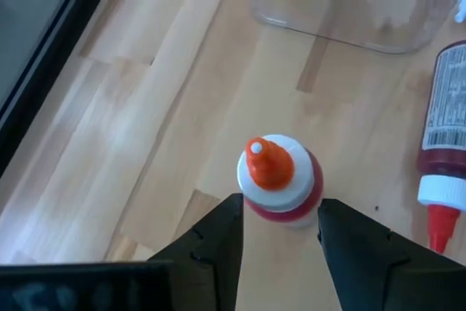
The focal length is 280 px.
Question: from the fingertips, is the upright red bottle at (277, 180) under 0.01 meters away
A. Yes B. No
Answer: B

